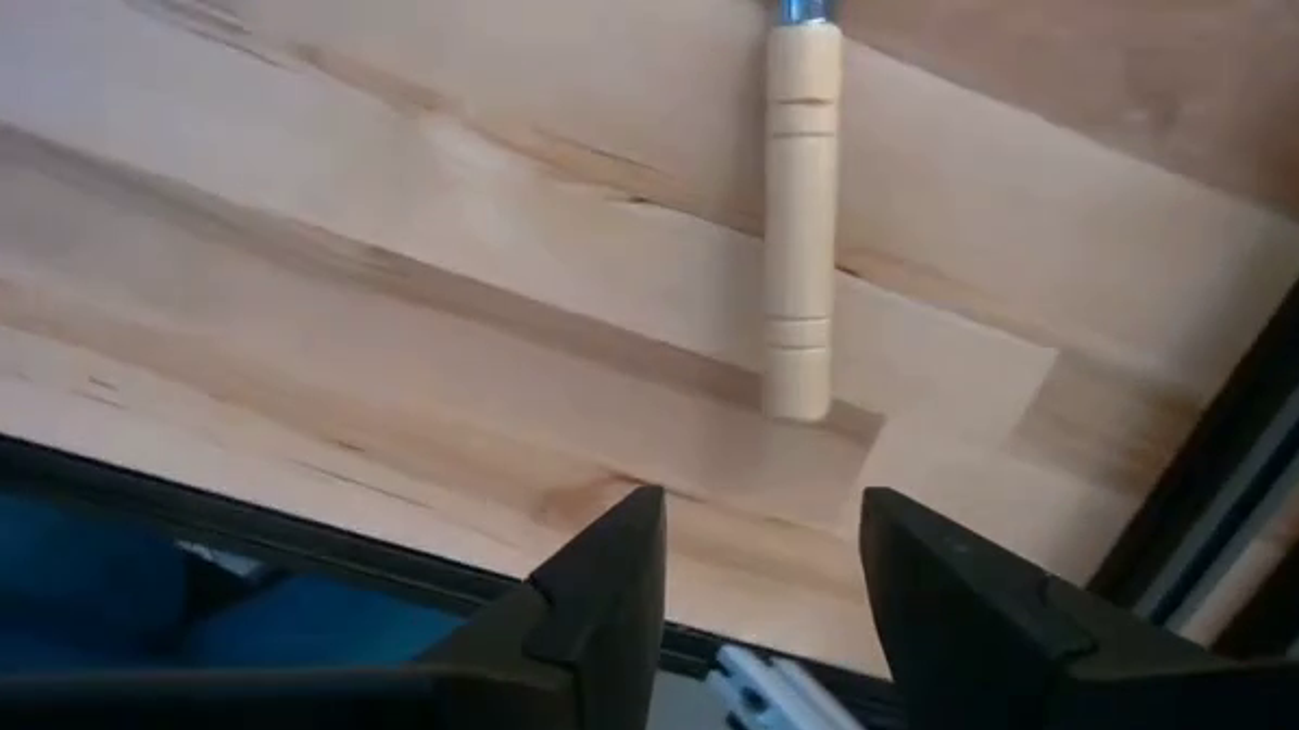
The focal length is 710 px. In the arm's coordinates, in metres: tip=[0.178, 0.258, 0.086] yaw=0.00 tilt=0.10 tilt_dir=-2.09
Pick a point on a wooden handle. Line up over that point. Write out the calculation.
Wooden handle: pixel (804, 44)
Spot straight below the gripper: (765, 316)
Gap right in the picture ≈ 0.007 m
Gap up in the picture ≈ 0.066 m
Picture right, in the arm's axes = (cos(yaw), sin(yaw)) = (cos(0.00), sin(0.00)) = (1.000, 0.000)
Picture up, in the arm's axes = (-sin(yaw), cos(yaw)) = (0.000, 1.000)
Move = gap right · picture right + gap up · picture up = 0.007 · (1.000, 0.000) + 0.066 · (0.000, 1.000) = (0.007, 0.066) m
Target = tip + move = (0.178, 0.258) + (0.007, 0.066) = (0.185, 0.324) m
Length of the move = √(0.007² + 0.066²) = 0.066 m
Lined up to begin with (within 0.02 m)? 0.066 ≥ 0.02, so no
